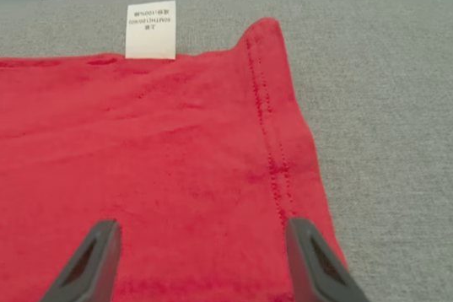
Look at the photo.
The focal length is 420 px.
[request] Is the breadth of the white care label smaller than 6 centimeters? (Y/N)
[reply] Y
[request] depth of the red fabric
Report lengths in cm.
[reply] 18.4 centimeters
